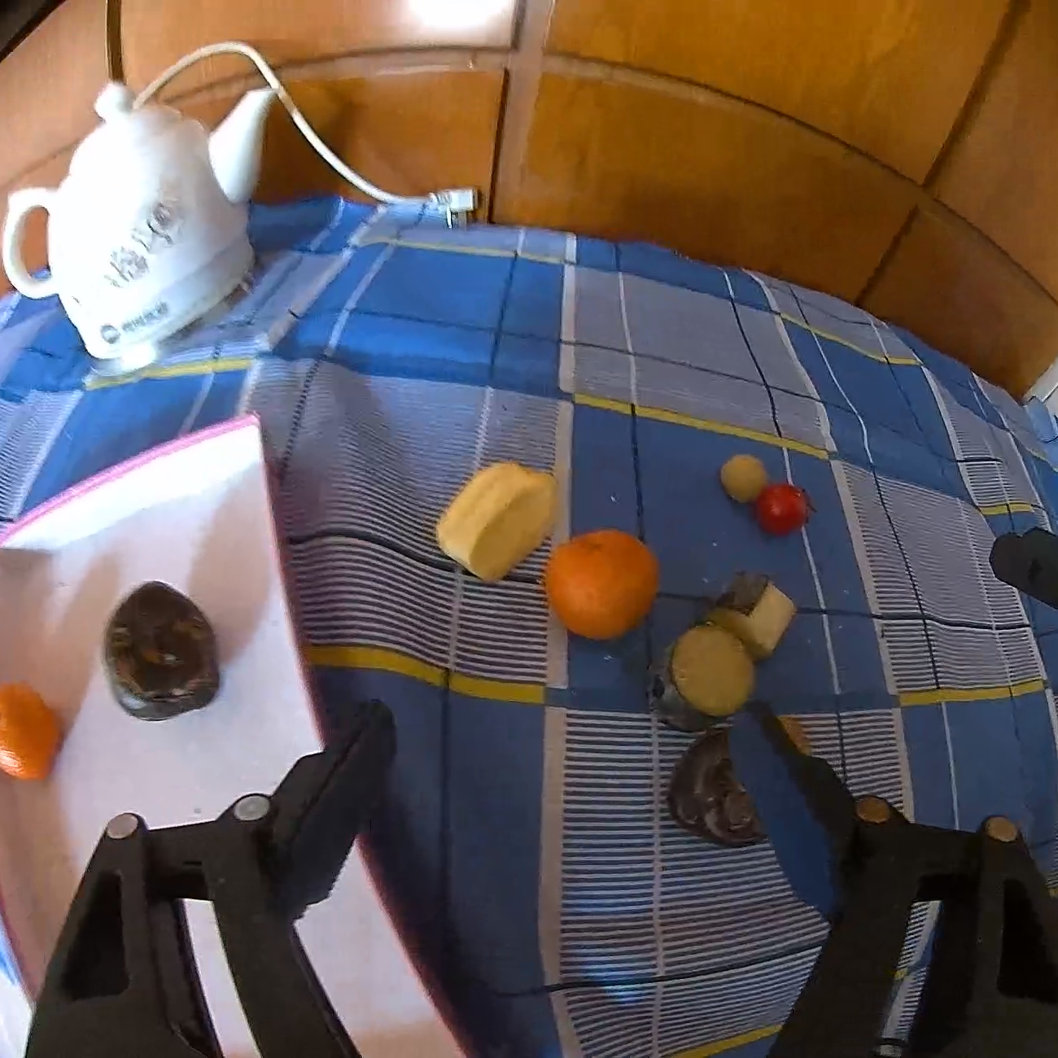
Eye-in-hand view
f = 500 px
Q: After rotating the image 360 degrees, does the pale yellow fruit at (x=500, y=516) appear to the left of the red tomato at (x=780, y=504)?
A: yes
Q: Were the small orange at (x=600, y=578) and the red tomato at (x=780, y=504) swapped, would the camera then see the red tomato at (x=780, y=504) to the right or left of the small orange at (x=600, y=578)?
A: left
